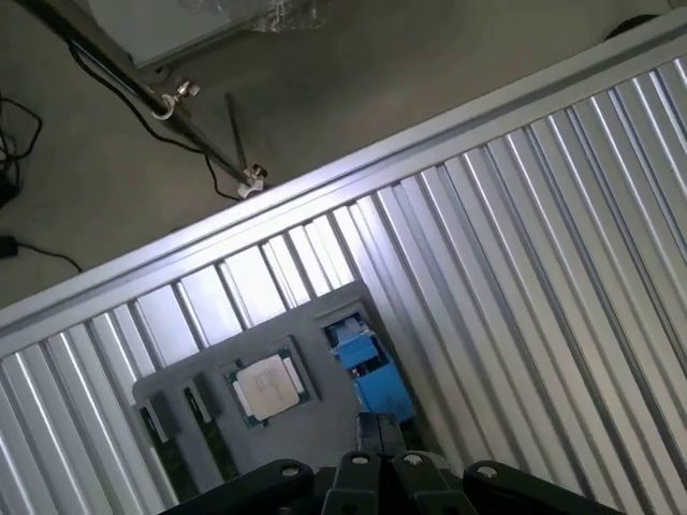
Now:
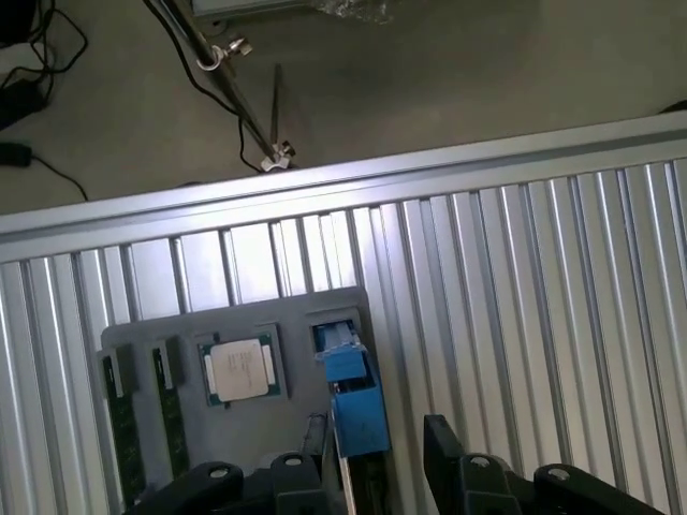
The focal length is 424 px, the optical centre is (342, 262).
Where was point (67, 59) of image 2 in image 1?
[26, 143]
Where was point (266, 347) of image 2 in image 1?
[287, 359]
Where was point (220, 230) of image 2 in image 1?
[215, 263]
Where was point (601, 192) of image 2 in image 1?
[557, 134]
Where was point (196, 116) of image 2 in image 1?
[164, 163]
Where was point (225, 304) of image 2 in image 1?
[239, 330]
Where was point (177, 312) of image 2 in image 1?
[196, 350]
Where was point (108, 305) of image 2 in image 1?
[131, 361]
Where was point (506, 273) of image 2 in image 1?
[489, 231]
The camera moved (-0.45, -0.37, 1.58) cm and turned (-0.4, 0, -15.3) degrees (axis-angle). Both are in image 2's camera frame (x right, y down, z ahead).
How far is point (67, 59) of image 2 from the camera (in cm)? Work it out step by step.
Match in image 1: (26, 143)
Lens distortion: small
With the camera's turn undone = (26, 143) rotated by (0.4, 0, 15.3) degrees = (68, 60)
Parallax in x = 68 − 67 = 1 px, too small to triangulate
Depth by eye ≈ 121.0 cm
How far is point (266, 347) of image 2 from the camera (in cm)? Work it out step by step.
Match in image 1: (287, 359)
Lens distortion: small
With the camera's turn undone = (287, 359) rotated by (0.4, 0, 15.3) degrees = (264, 338)
Parallax in y = 338 − 347 = -9 px, too small to triangulate
Depth by eye ≈ 30.6 cm
